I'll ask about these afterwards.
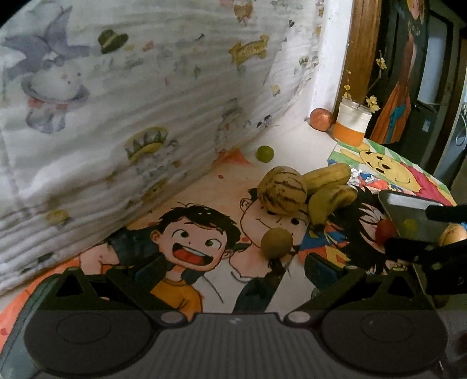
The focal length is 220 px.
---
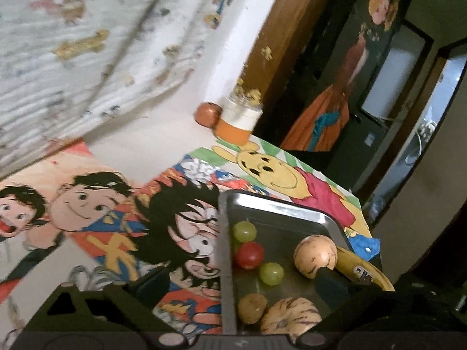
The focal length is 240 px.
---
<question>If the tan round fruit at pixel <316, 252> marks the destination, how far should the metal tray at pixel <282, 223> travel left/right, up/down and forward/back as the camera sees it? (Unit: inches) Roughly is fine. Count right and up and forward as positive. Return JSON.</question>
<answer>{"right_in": 1, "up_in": -1, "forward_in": -4}</answer>
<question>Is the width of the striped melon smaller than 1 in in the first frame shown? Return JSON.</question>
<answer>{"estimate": false}</answer>
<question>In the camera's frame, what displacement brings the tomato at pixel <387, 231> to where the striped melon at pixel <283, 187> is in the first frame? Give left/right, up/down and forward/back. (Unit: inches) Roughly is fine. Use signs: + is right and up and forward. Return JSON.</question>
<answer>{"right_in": -5, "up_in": 2, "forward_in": 0}</answer>
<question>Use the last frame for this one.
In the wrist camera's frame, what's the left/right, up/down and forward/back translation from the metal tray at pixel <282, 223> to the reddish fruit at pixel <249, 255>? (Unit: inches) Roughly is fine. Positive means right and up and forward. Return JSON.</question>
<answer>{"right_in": -2, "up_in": -1, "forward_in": -4}</answer>
